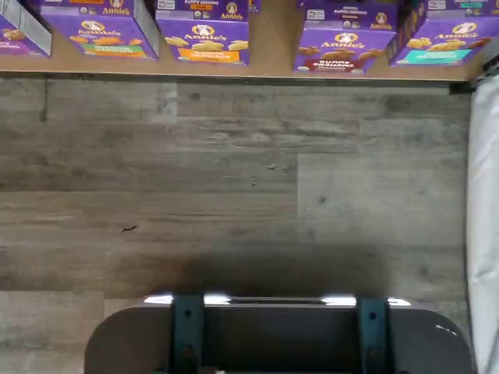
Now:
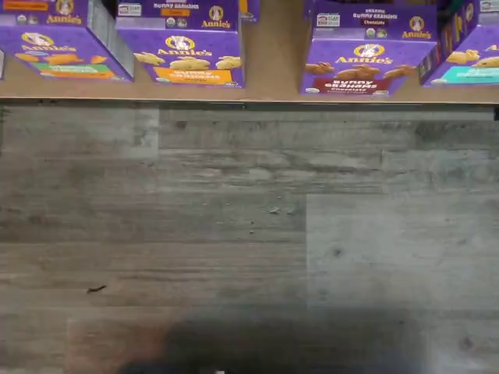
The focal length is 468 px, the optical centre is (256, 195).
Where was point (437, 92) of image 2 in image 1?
[401, 71]
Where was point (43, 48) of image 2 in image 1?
[94, 32]
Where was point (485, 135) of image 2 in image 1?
[441, 106]
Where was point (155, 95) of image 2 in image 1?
[176, 71]
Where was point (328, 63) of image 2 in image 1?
[315, 47]
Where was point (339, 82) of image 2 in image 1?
[324, 62]
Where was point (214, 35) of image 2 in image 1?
[229, 24]
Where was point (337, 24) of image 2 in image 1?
[322, 17]
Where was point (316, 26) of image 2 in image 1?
[307, 19]
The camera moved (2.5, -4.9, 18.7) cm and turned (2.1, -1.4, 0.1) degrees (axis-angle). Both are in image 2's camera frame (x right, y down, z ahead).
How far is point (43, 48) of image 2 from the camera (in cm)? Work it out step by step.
Match in image 1: (94, 32)
Lens distortion: small
With the camera's turn undone = (94, 32) rotated by (-2.1, 1.4, -0.1) degrees = (108, 52)
Shift in x = 108 - 43 = 65 px
Pixels from centre = 108 - 256 = -148 px
Depth = (focal length * move right - pixels from centre * move ahead) / shift = (468 * 2.5 - (-148) * 18.7) / 65 = (1170 - (-2767.6)) / 65 = 3937.6 / 65 = 60.6 cm
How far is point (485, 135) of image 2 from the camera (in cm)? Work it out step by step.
Match in image 1: (441, 106)
Lens distortion: small
With the camera's turn undone = (441, 106) rotated by (-2.1, 1.4, -0.1) degrees = (453, 123)
Shift in x = 453 - 485 = -32 px
Pixels from centre = 453 - 256 = 197 px
Depth = (focal length * move right - pixels from centre * move ahead) / shift = (468 * 2.5 - 197 * 18.7) / (-32) = (1170 - 3683.9) / (-32) = -2513.9 / (-32) = 78.6 cm
